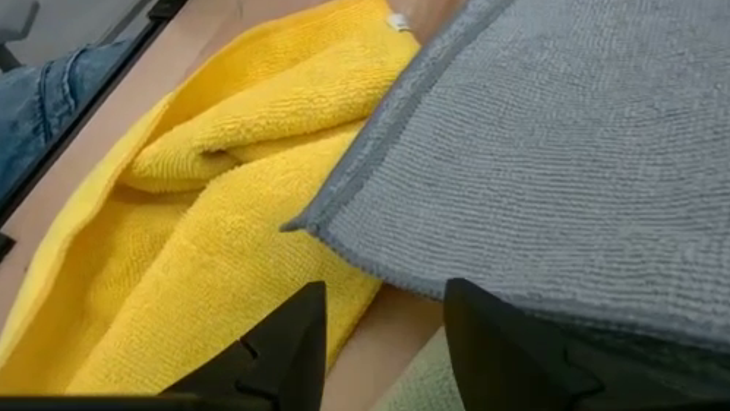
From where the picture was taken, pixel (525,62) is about 18.5 cm away.
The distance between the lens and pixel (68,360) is 17.0 cm.
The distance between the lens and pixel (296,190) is 16.4 cm.
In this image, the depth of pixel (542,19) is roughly 19.8 cm.
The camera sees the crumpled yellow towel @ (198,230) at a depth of 16.5 cm.
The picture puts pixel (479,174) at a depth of 16.2 cm.
